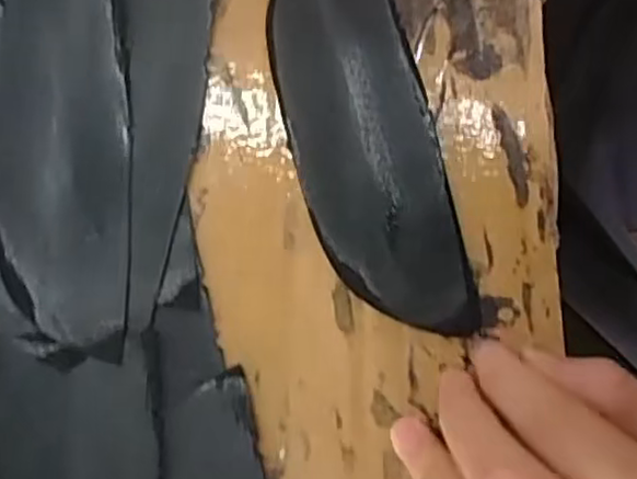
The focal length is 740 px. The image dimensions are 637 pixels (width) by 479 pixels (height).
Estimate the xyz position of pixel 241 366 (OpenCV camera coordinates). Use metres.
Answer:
(-0.025, 0.041, 0.262)

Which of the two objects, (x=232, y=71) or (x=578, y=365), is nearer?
(x=578, y=365)

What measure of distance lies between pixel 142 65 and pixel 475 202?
0.426 ft

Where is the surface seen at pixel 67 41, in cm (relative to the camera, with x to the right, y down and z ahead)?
(-9.1, -7.3, 27.0)

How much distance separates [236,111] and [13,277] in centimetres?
9.4

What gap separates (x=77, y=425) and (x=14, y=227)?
0.07m

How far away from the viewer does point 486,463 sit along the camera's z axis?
0.21 m

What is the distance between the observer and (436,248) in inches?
10.01

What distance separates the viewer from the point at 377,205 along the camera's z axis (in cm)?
25.7

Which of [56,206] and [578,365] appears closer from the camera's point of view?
[578,365]

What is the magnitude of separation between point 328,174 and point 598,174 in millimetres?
198

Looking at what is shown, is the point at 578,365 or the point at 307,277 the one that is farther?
the point at 307,277

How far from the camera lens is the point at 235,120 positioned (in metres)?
0.27

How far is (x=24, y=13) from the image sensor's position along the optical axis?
0.27 metres

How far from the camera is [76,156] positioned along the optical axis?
0.882 ft

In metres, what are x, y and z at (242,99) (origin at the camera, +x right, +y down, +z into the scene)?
(-0.027, -0.051, 0.267)

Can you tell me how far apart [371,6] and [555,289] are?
12.0 centimetres

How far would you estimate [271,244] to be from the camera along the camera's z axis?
26.3 cm

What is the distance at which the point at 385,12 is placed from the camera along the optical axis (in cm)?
26.1

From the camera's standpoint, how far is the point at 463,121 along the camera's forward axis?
0.26 meters

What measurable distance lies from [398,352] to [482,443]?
0.164ft
